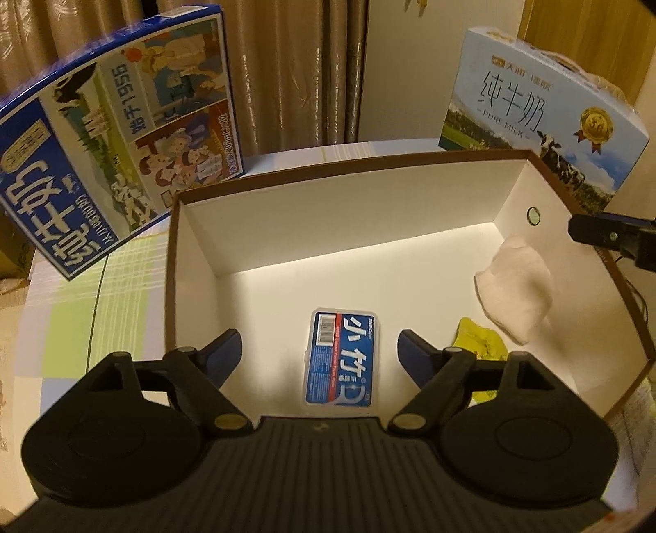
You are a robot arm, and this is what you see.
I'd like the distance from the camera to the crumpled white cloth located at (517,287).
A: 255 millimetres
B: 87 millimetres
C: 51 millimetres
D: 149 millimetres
A
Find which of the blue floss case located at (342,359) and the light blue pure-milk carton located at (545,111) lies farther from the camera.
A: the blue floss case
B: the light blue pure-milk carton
B
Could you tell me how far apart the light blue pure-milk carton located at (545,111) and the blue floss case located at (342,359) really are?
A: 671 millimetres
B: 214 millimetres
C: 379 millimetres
C
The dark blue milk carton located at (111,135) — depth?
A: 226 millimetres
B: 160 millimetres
A
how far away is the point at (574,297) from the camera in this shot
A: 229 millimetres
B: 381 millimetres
A
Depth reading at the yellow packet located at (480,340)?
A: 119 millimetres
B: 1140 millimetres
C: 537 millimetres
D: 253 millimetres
D
